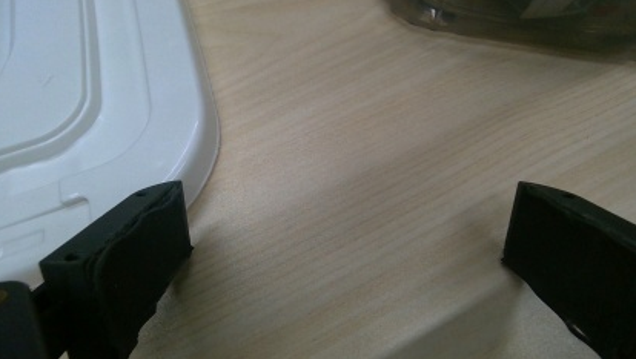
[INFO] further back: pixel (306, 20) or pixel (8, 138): pixel (306, 20)
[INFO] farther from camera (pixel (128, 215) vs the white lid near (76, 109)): the white lid near (76, 109)
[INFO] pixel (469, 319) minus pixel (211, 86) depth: -34 millimeters
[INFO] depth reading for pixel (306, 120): 118 millimeters
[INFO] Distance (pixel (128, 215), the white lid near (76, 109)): 68 millimeters
